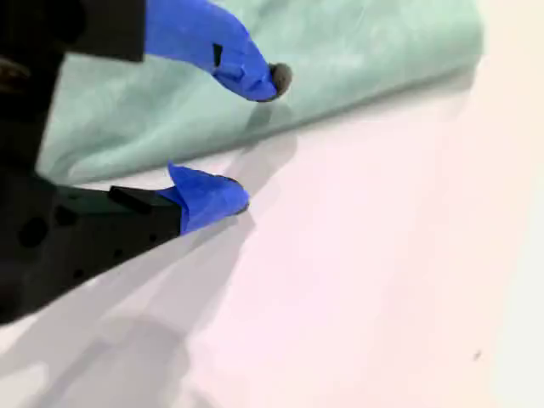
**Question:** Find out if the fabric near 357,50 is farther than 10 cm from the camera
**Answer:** Yes

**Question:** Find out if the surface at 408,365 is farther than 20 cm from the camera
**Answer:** No

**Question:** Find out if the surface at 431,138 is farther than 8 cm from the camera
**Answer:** Yes

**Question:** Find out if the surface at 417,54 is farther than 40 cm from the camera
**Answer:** No

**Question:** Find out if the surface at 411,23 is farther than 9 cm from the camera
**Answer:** Yes

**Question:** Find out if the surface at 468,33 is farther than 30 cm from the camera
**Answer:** No

